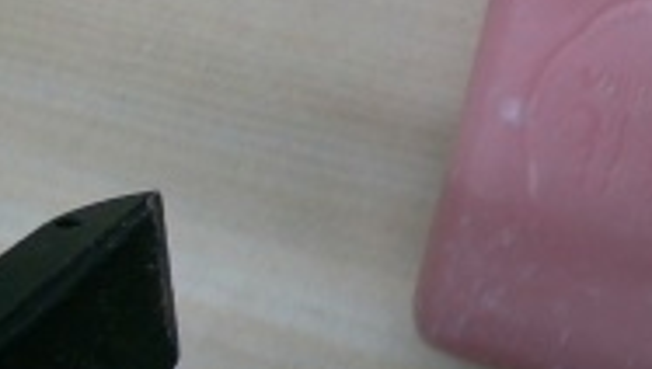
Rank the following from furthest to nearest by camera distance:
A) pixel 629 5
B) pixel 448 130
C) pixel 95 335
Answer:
pixel 448 130 > pixel 629 5 > pixel 95 335

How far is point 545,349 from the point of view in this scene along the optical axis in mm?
105

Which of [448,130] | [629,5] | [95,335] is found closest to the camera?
[95,335]

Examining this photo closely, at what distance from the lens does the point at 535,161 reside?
0.105 m

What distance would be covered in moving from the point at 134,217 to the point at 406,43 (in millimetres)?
72

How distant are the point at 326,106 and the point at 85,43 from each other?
0.171 feet

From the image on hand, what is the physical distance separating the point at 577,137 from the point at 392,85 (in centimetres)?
4.7

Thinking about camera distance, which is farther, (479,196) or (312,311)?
(312,311)

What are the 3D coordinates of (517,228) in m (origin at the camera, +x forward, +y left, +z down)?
(0.106, -0.028, 0.006)

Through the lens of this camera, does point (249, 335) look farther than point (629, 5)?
Yes

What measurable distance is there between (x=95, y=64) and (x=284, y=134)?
0.139 feet

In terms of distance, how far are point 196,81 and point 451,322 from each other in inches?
2.95

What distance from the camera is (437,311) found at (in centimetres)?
11.0

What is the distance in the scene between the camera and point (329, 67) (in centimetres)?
14.7

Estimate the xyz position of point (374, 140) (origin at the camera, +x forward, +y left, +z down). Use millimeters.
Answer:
(144, -10, -8)

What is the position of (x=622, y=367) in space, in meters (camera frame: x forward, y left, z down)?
(0.101, -0.042, 0.026)

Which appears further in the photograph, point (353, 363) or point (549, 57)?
point (353, 363)

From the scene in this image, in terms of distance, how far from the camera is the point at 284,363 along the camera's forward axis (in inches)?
5.87

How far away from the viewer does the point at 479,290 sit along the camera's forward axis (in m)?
0.108

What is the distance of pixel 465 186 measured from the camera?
0.109m

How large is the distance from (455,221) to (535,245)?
0.040ft

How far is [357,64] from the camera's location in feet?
0.478

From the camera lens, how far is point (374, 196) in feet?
0.473
